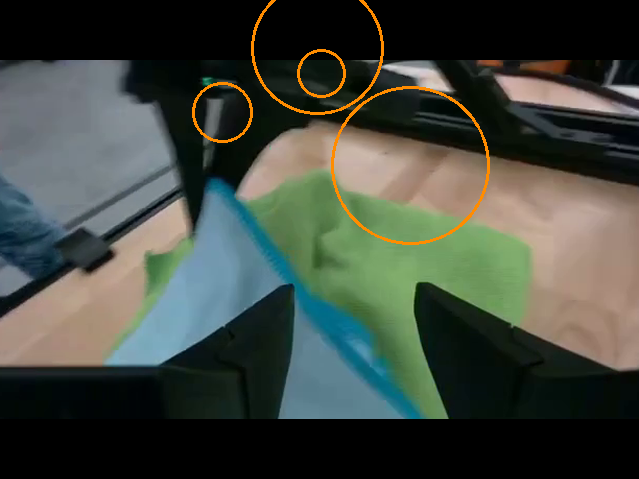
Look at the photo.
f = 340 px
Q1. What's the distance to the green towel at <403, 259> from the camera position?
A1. 19.8 cm.

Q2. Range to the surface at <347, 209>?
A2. 22.7 cm.

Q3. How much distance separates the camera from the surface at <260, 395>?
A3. 6.9 cm.

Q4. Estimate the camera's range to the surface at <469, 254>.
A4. 19.5 cm.

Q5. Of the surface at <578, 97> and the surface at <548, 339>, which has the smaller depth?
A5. The surface at <548, 339>.

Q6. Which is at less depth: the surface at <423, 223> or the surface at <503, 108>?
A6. The surface at <423, 223>.

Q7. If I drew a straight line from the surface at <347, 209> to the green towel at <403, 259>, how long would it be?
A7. 5.3 cm.

